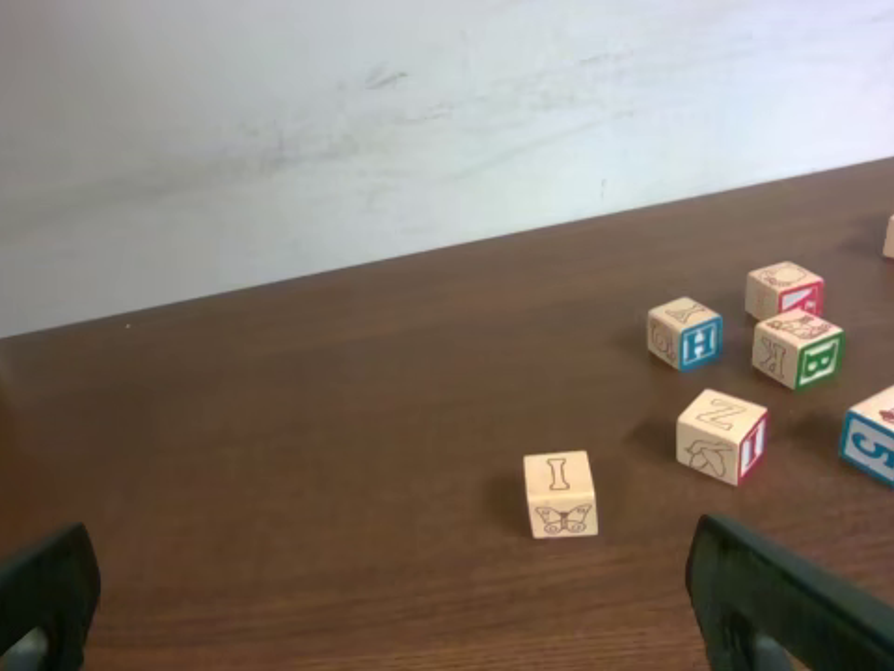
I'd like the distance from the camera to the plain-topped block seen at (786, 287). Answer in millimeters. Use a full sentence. The camera sees the plain-topped block seen at (786, 287) at a depth of 369 millimeters.
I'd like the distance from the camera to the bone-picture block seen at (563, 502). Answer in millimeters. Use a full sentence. The camera sees the bone-picture block seen at (563, 502) at a depth of 273 millimeters.
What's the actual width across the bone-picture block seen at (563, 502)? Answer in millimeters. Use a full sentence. The true width of the bone-picture block seen at (563, 502) is 29 millimeters.
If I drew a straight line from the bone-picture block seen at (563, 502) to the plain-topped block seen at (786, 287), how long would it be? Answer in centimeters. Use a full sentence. The vector from the bone-picture block seen at (563, 502) to the plain-topped block seen at (786, 287) has a length of 21.8 centimeters.
